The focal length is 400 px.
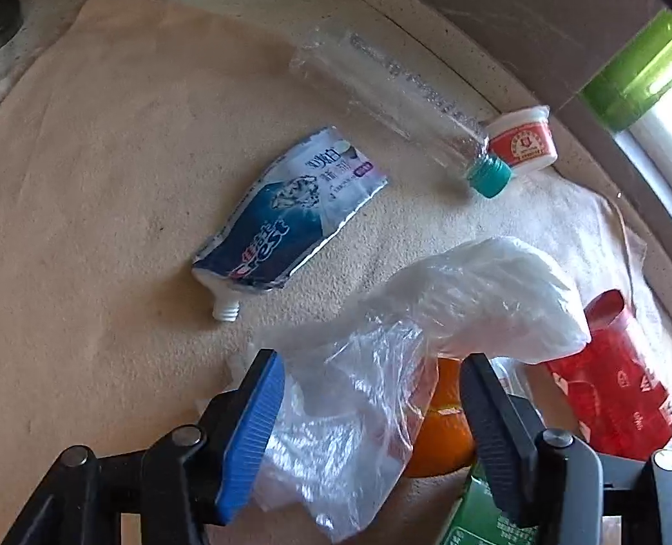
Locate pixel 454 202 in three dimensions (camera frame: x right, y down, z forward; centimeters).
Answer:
(9.2, -5.5, 29.7)

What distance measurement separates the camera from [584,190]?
37.6cm

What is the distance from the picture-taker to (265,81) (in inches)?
10.60

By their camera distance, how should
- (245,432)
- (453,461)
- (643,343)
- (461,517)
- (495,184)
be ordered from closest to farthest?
(245,432) → (461,517) → (453,461) → (643,343) → (495,184)

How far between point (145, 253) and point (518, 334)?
0.599 ft

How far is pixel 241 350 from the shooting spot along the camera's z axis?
18.6cm

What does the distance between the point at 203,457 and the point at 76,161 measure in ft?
0.633

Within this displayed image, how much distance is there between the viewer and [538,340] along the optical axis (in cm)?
15.9

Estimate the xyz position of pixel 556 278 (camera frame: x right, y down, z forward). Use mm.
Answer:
(102, 4, 165)

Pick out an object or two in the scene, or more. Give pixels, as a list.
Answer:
- clear plastic bag (363,412)

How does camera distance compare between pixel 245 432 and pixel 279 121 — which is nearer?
pixel 245 432

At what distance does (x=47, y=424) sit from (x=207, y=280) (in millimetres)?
105

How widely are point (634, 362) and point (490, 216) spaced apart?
165 millimetres

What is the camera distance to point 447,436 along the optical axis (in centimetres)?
15.2

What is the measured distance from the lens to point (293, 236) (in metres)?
0.196

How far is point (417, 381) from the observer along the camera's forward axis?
15.6cm

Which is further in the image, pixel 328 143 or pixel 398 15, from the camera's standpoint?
pixel 398 15

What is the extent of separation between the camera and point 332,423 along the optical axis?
0.460 feet
